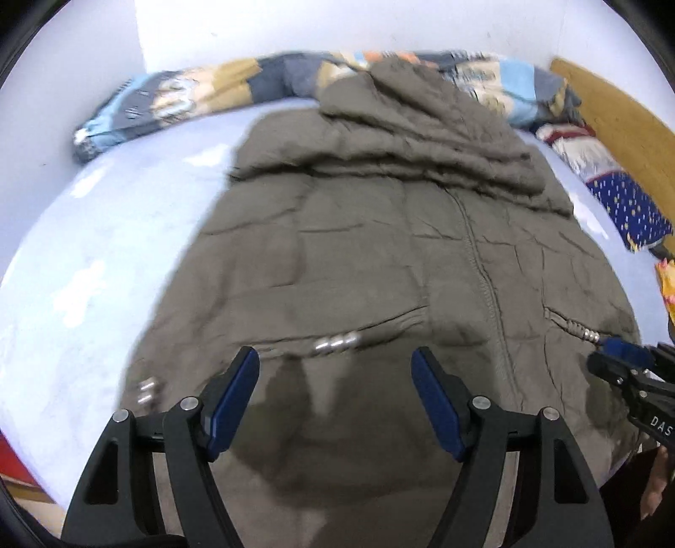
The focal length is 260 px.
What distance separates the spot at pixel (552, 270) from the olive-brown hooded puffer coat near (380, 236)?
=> ~195 mm
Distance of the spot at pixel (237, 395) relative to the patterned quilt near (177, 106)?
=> ~746 mm
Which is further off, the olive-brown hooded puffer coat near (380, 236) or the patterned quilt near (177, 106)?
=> the patterned quilt
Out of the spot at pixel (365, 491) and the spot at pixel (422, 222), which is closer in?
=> the spot at pixel (365, 491)
